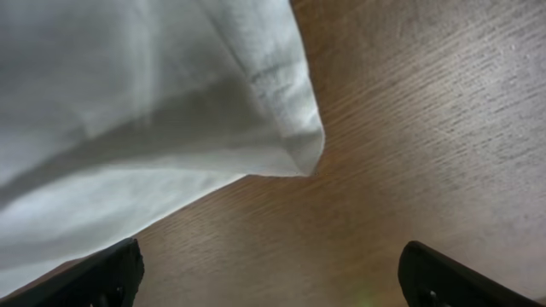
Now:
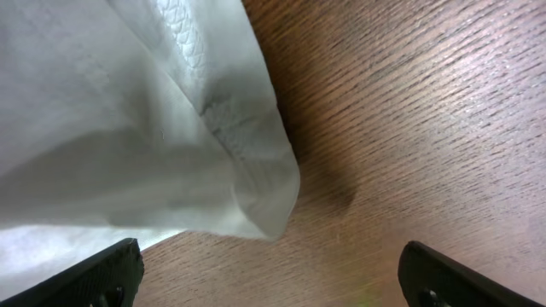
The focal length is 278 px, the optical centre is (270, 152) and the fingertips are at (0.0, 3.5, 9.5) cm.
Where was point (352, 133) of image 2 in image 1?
[353, 134]
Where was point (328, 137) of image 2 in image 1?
[335, 137]
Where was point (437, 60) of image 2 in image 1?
[412, 84]
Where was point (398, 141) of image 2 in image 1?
[387, 141]
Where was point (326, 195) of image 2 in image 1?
[332, 182]
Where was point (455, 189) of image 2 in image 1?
[431, 179]
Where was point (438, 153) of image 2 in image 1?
[416, 151]
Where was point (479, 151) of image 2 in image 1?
[447, 150]
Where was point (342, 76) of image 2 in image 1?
[346, 95]
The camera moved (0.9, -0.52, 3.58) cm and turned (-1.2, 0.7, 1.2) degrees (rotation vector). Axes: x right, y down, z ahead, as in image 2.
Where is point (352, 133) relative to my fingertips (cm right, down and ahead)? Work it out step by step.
In image 1: (353, 134)
Lens distortion: small
Corrected for the turn = (353, 134) rotated by (1.2, -0.7, -1.2) degrees = (349, 127)
Disparity in y = 127 − 133 = -6 px, too small to triangulate
Depth by eye ≈ 9.4 cm
Right of the camera = (x − centre x) × depth ÷ focal length = (352 − 270) × 9.4 ÷ 278 = 2.8 cm
Down from the camera = (y − centre y) × depth ÷ focal length = (133 − 152) × 9.4 ÷ 278 = -0.6 cm
Offset = (right, down, depth) − fingertips = (2.8, -0.6, 9.4) − (0.0, 3.5, 9.5) = (2.8, -4.1, -0.1) cm
Would the fingertips close on that exact spot? no
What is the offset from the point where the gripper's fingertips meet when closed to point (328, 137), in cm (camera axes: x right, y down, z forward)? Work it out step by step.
In image 1: (335, 137)
Lens distortion: small
Corrected for the turn = (335, 137) rotated by (1.2, -0.7, -1.2) degrees = (331, 130)
Disparity in y = 130 − 137 = -7 px, too small to triangulate
Depth by eye ≈ 9.5 cm
Right of the camera = (x − centre x) × depth ÷ focal length = (328 − 270) × 9.5 ÷ 278 = 2.0 cm
Down from the camera = (y − centre y) × depth ÷ focal length = (137 − 152) × 9.5 ÷ 278 = -0.5 cm
Offset = (right, down, depth) − fingertips = (2.0, -0.5, 9.5) − (0.0, 3.5, 9.5) = (2.0, -4.0, 0.0) cm
Would the fingertips close on that exact spot? no
